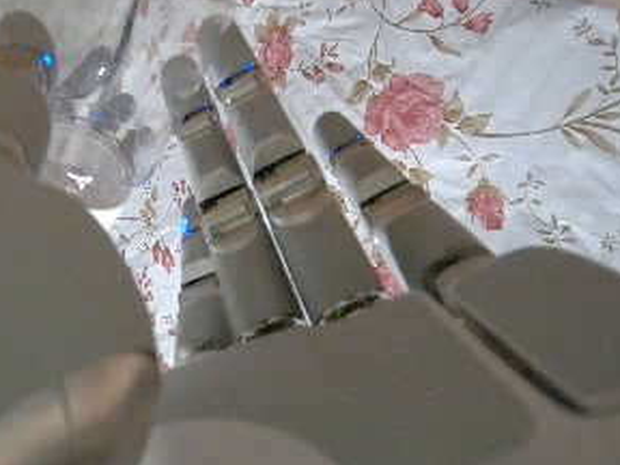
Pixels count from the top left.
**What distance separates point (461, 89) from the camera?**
Approximately 536 millimeters.

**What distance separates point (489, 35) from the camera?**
Approximately 522 millimeters.

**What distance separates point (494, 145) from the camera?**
Approximately 531 millimeters.

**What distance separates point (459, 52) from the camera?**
Approximately 535 millimeters.

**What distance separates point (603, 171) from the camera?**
Approximately 495 millimeters.

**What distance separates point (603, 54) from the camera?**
Approximately 485 millimeters.

